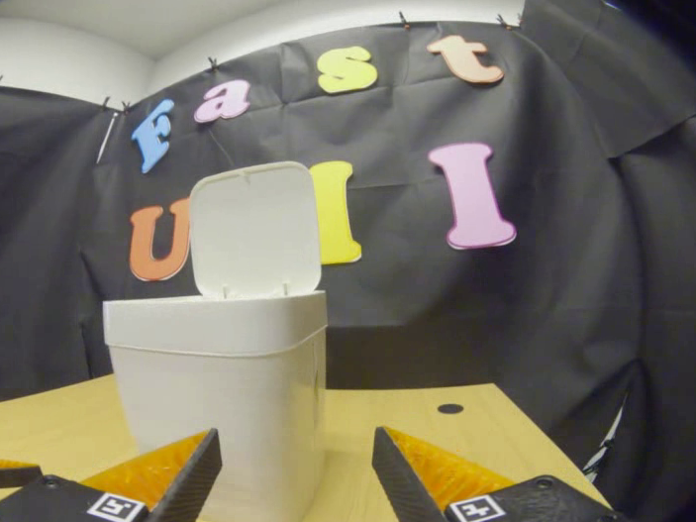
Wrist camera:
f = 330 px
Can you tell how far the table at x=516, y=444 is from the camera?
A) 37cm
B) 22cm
A)
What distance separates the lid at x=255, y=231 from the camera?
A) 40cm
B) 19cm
A)
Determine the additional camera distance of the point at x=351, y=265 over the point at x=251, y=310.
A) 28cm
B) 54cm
B)
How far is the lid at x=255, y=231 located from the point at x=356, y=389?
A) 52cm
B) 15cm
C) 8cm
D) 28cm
A)
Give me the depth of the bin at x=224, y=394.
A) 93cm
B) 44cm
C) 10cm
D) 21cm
D)
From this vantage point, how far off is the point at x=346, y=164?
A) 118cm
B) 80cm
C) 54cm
B)
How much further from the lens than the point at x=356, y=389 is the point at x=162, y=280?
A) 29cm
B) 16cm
B)
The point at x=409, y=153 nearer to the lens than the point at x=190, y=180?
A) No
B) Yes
B)
